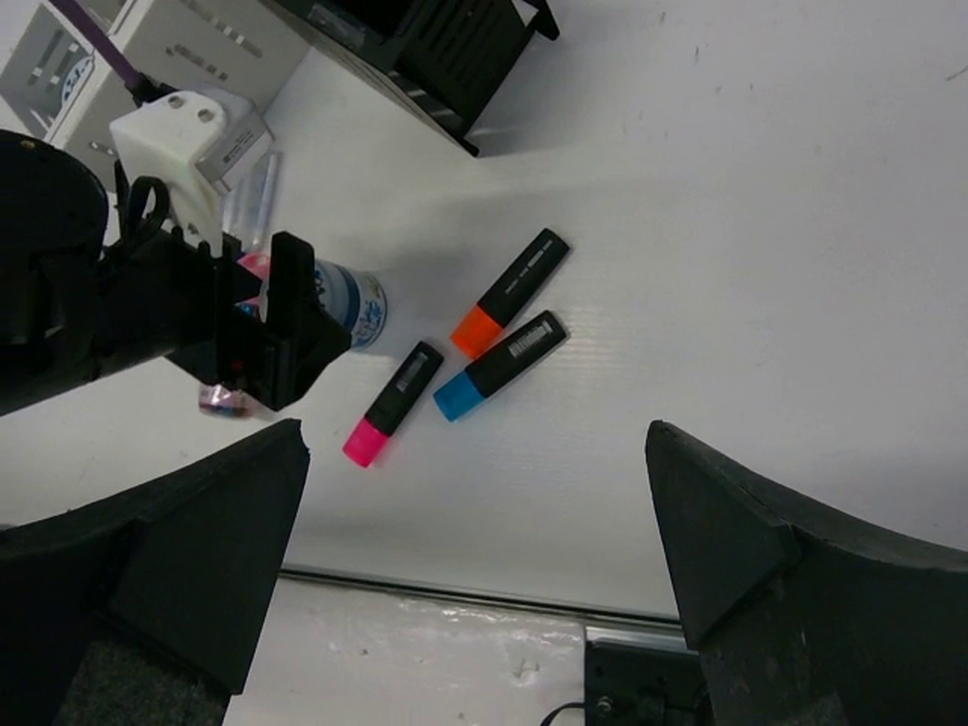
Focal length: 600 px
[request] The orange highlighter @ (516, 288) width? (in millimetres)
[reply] around 26 millimetres
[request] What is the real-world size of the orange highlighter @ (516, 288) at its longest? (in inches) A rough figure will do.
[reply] around 4 inches
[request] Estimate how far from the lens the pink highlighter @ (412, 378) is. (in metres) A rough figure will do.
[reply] around 0.44 metres
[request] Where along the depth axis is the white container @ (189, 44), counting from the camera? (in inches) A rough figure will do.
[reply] around 17 inches
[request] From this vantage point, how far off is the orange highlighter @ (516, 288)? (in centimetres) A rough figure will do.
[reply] around 41 centimetres
